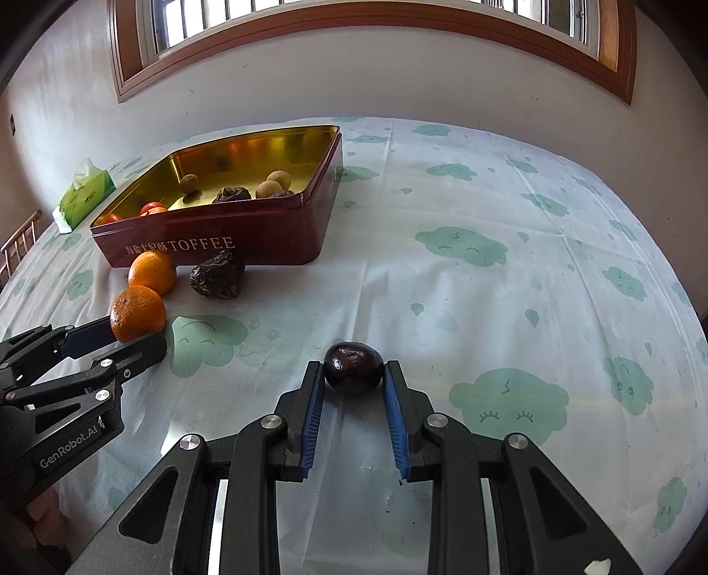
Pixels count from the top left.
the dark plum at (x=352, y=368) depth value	0.11 m
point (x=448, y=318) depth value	0.15 m
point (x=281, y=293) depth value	0.17 m
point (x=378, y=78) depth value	0.46 m
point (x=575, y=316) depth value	0.15 m
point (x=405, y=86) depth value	0.46 m
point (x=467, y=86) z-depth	0.42 m
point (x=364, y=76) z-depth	0.46 m
